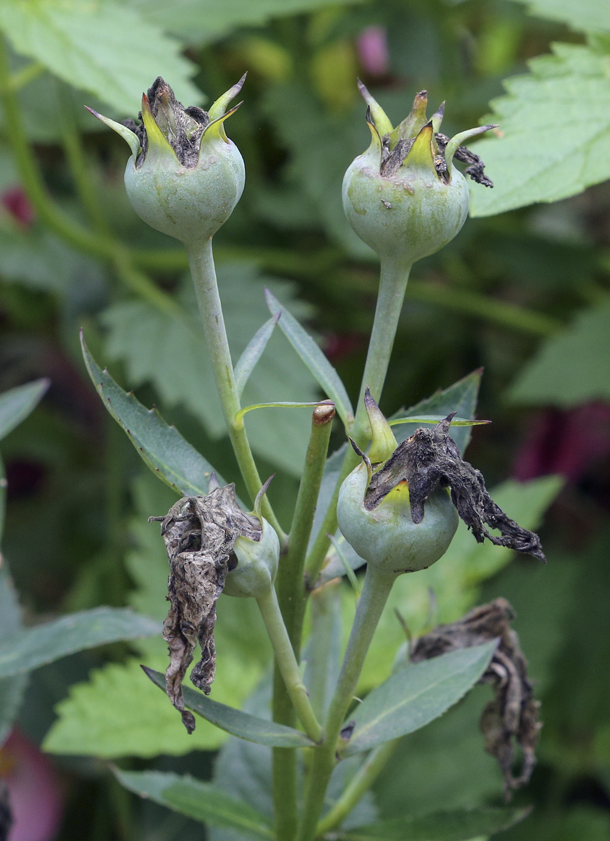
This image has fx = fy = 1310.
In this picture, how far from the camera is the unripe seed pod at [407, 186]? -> Along the camera's viewing axis, the unripe seed pod at [407, 186] is 0.158 m out.
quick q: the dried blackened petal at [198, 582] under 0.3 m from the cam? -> Yes
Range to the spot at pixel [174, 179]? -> The distance between the lens and the spot at pixel [174, 179] is 0.157 m.
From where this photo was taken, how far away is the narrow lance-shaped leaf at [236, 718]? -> The narrow lance-shaped leaf at [236, 718] has a depth from the camera of 0.172 m.
